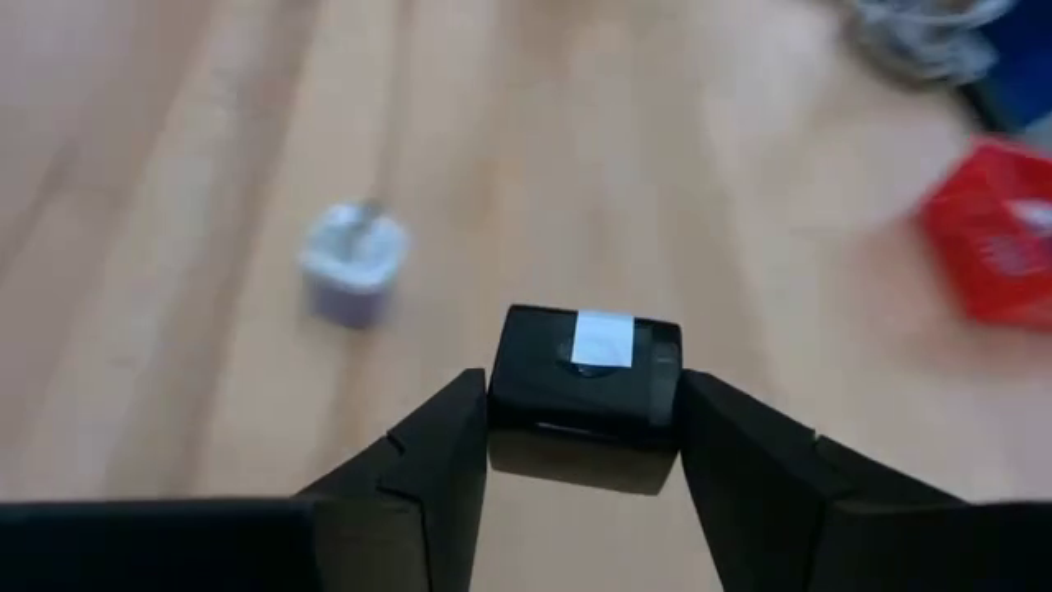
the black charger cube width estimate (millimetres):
33
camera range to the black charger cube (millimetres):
99
